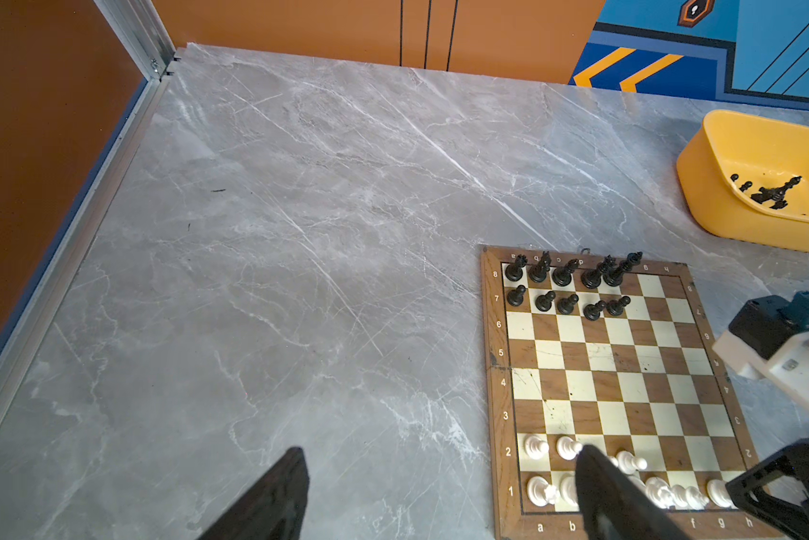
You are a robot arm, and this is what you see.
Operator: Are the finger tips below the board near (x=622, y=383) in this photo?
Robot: yes
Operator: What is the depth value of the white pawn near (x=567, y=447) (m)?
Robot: about 0.261 meters
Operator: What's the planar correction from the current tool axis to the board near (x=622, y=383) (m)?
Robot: right 0.168 meters and down 0.125 meters
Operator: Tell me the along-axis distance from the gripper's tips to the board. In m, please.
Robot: about 0.162 meters
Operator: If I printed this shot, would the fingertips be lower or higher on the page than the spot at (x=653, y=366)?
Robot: lower
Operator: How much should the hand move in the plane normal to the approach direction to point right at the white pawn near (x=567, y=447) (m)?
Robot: right 0.103 meters and down 0.142 meters
